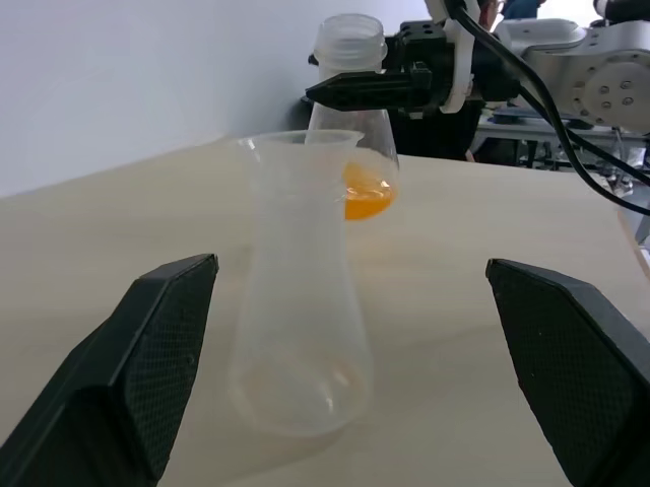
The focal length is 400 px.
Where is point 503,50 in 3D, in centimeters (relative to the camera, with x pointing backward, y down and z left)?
(-23.5, -11.6, -10.6)

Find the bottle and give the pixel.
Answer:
(358, 152)

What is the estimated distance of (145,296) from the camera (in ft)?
0.230

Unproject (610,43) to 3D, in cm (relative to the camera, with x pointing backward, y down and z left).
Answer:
(-24.8, -12.7, -17.9)

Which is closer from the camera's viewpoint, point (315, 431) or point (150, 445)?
point (150, 445)

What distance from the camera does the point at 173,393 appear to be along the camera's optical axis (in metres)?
0.072

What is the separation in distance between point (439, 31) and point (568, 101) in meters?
0.099

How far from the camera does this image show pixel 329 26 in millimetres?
269

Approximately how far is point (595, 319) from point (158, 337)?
7.2 cm

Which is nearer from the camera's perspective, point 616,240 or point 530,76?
point 530,76

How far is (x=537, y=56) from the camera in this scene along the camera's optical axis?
0.257 metres

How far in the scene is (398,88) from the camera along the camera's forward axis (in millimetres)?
245

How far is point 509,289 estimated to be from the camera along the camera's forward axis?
0.091m

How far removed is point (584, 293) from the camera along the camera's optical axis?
0.070m

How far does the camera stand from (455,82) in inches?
9.86

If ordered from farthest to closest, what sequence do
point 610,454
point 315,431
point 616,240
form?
point 616,240 > point 315,431 > point 610,454

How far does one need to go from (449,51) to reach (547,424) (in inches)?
9.14
